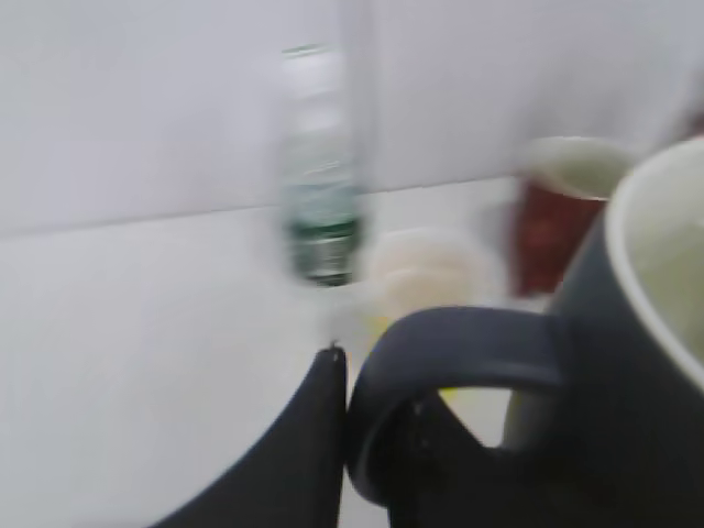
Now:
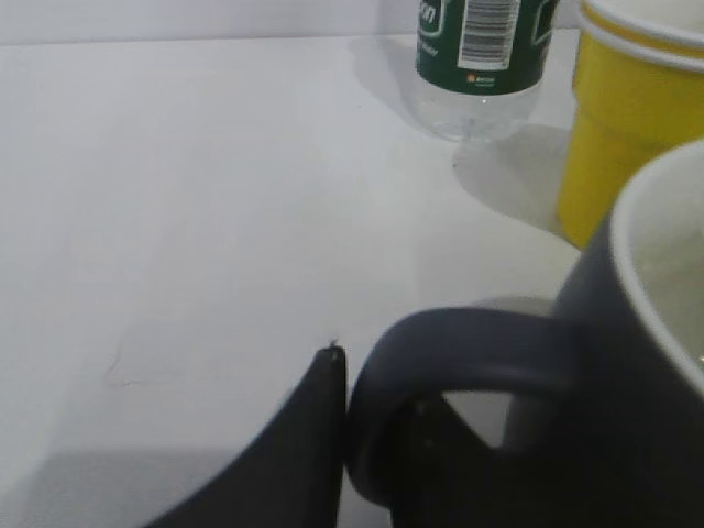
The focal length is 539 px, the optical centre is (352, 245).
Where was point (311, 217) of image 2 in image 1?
[219, 386]
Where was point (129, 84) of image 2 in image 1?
[79, 275]
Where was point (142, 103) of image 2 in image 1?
[92, 294]
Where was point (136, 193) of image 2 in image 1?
[97, 379]
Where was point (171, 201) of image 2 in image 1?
[122, 384]
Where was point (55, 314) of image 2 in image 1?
[57, 485]
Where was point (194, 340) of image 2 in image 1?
[147, 493]
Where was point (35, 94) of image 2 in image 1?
[8, 292]
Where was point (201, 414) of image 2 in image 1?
out of view
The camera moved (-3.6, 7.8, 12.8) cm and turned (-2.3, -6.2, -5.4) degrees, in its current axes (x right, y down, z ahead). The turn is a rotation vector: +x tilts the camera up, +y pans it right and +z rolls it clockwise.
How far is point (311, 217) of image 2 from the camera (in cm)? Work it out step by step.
In image 1: (219, 386)
Lens distortion: small
Without the rotation = (219, 386) rotated by (2.3, 6.2, 5.4) degrees = (269, 350)
Shift in y = 350 - 217 = 133 px
Pixels from centre = 350 - 245 = 105 px
Depth = (focal length * move down - pixels from centre * move ahead) / shift = (539 * 7.8 - 105 * 12.8) / 133 = (4204.2 - 1344) / 133 = 2860.2 / 133 = 21.5 cm
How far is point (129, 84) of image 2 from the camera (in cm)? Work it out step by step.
In image 1: (79, 275)
Lens distortion: small
Without the rotation = (79, 275) rotated by (2.3, 6.2, 5.4) degrees = (148, 231)
Shift in y = 231 - 84 = 147 px
Pixels from centre = 231 - 245 = -14 px
Depth = (focal length * move down - pixels from centre * move ahead) / shift = (539 * 7.8 - (-14) * 12.8) / 147 = (4204.2 - (-179.2)) / 147 = 4383.4 / 147 = 29.8 cm
